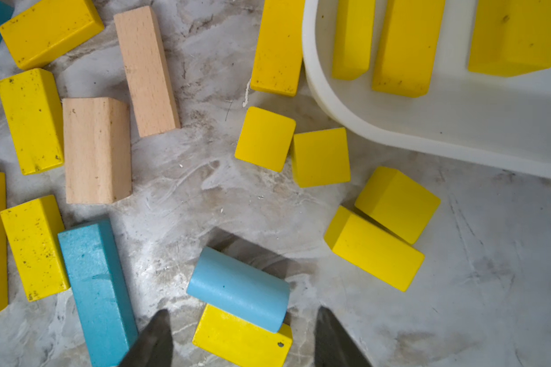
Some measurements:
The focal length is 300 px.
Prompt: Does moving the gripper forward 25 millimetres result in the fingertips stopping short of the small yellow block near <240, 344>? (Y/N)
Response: Y

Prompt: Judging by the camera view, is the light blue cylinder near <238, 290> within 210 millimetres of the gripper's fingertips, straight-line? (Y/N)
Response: Y

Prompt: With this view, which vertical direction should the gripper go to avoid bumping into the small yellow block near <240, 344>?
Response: up

